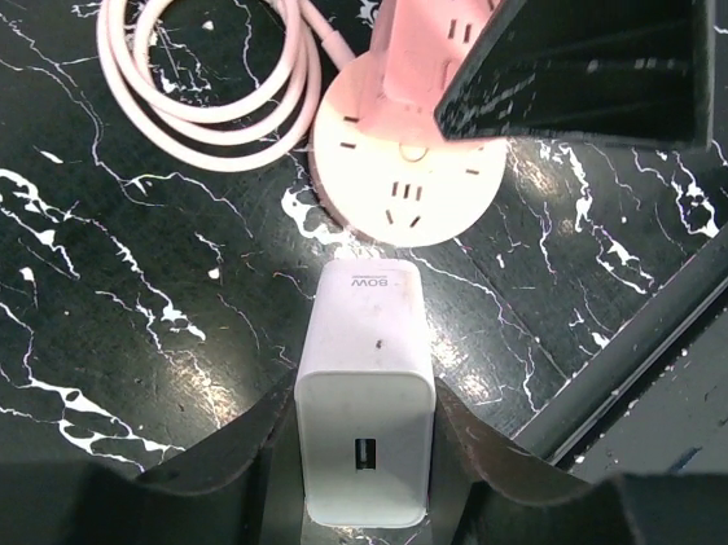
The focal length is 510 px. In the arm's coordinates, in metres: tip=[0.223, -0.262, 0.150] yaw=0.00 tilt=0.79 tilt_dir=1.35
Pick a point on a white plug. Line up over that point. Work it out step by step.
White plug: pixel (365, 391)
Going straight down, the gripper lands at: (371, 378)
Offset right in the picture ≈ -0.010 m
Offset up in the picture ≈ 0.007 m (measured parallel to the ground, though from here the point appears below the landing spot)
Picture right, in the arm's axes = (cos(yaw), sin(yaw)) = (cos(0.00), sin(0.00)) = (1.000, 0.000)
Picture up, in the arm's axes = (-sin(yaw), cos(yaw)) = (0.000, 1.000)
Move = offset right × picture right + offset up × picture up = -0.010 × (1.000, 0.000) + 0.007 × (0.000, 1.000) = (-0.010, 0.007) m
New position = tip + move = (0.223, -0.262) + (-0.010, 0.007) = (0.213, -0.255) m
Length of the move = √((-0.010)² + 0.007²) = 0.012 m
Already lined up (within 0.02 m)? 0.012 < 0.02, so yes
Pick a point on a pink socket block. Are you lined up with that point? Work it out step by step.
Pink socket block: pixel (422, 35)
Going straight down, the gripper lands at: (371, 378)
Offset right in the picture ≈ 0.028 m
Offset up in the picture ≈ 0.120 m
Picture right, in the arm's axes = (cos(yaw), sin(yaw)) = (cos(0.00), sin(0.00)) = (1.000, 0.000)
Picture up, in the arm's axes = (-sin(yaw), cos(yaw)) = (0.000, 1.000)
Move = offset right × picture right + offset up × picture up = 0.028 × (1.000, 0.000) + 0.120 × (0.000, 1.000) = (0.028, 0.120) m
New position = tip + move = (0.223, -0.262) + (0.028, 0.120) = (0.251, -0.142) m
Length of the move = √(0.028² + 0.120²) = 0.123 m
Lined up (within 0.02 m)? 0.123 ≥ 0.02, so no
